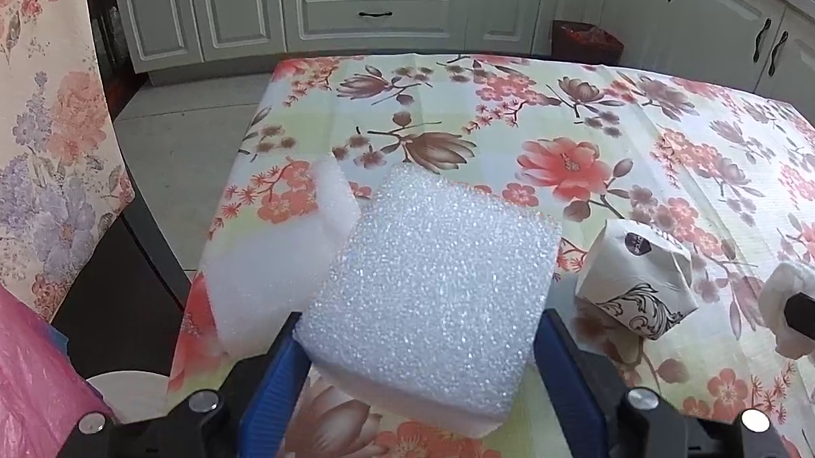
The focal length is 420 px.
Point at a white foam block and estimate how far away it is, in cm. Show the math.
Location: (423, 318)
Endpoints: (334, 262), (533, 338)
Span in pixels = √((533 − 334)² + (338 − 262)²) = 213 px
Real span ≈ 6.0 cm
Depth = focal length × real span ÷ span in pixels = 420 × 6.0 ÷ 213 = 11.8 cm
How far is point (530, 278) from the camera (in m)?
0.12
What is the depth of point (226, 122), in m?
1.38
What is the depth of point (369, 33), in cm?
153.3
